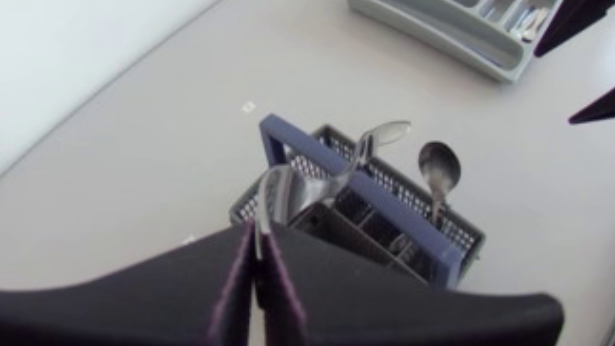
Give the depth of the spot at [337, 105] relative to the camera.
0.644 m.
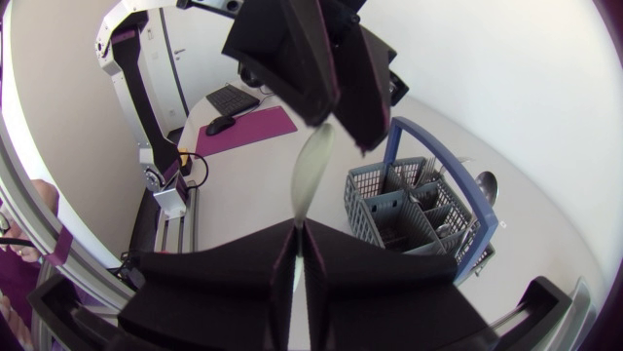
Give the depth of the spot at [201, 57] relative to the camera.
2.241 m.
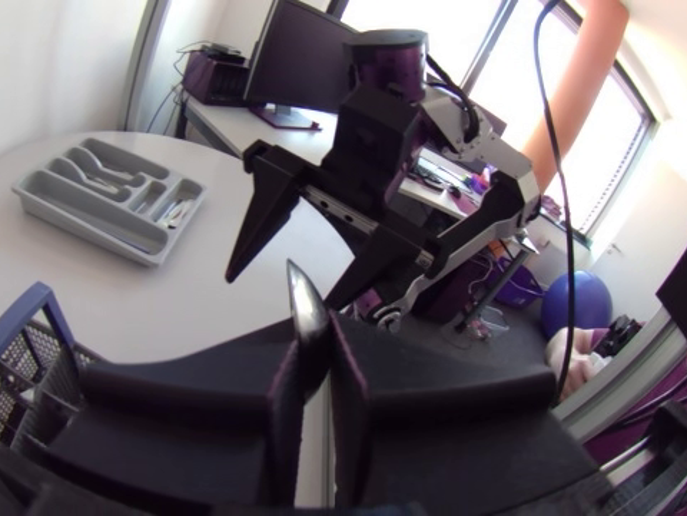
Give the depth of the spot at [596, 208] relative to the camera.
2.777 m.
